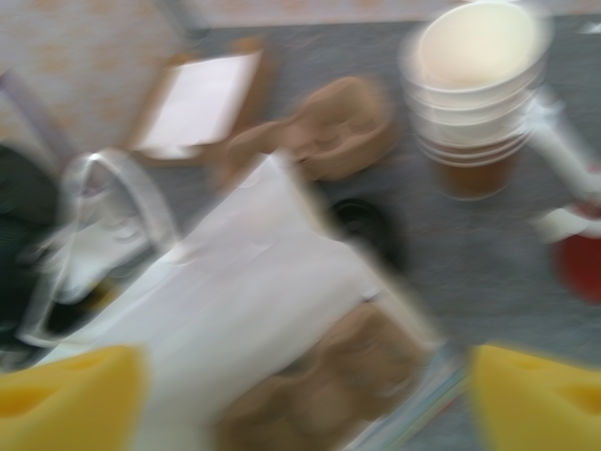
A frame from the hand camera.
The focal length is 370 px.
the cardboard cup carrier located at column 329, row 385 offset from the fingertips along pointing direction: 162 millimeters
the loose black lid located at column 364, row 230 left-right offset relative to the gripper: right 64 millimeters
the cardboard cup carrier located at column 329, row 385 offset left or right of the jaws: right 22 millimeters
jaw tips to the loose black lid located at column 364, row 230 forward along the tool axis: 278 millimeters
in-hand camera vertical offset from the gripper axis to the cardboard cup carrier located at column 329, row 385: down 202 millimeters
